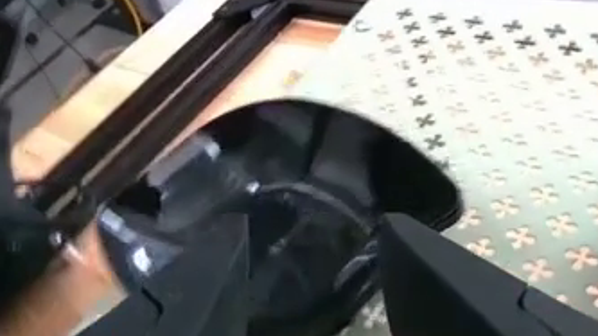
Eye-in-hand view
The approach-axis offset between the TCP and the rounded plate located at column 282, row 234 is 0.05 meters.
